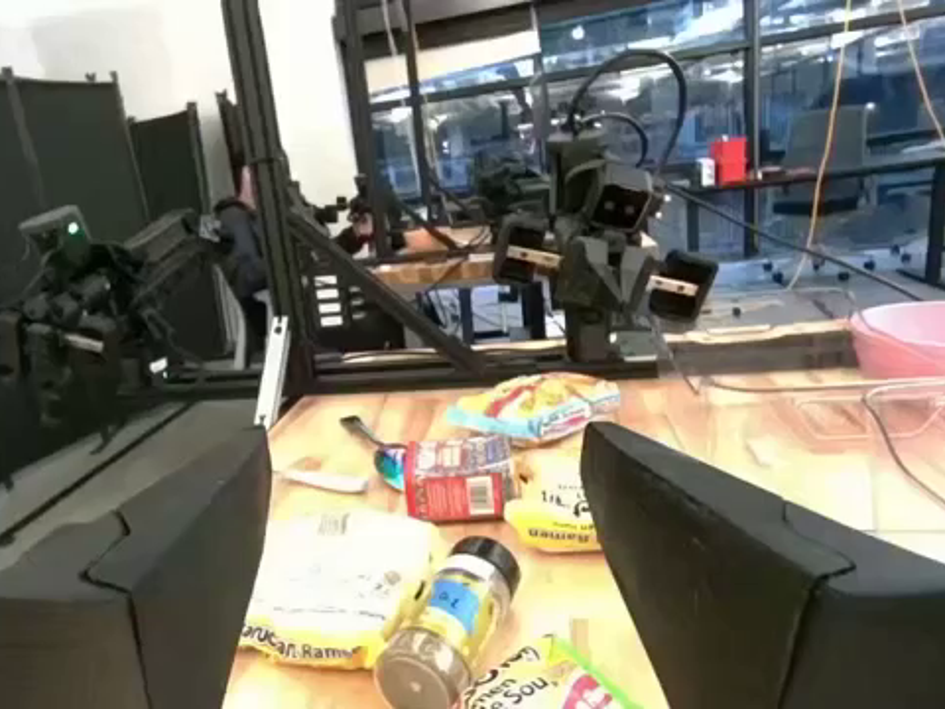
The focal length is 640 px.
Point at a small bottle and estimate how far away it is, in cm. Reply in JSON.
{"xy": [426, 666], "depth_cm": 29.5}
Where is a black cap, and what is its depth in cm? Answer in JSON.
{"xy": [483, 548], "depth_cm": 36.7}
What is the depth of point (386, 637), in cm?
34.0
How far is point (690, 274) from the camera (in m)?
0.55
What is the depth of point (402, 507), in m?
0.52
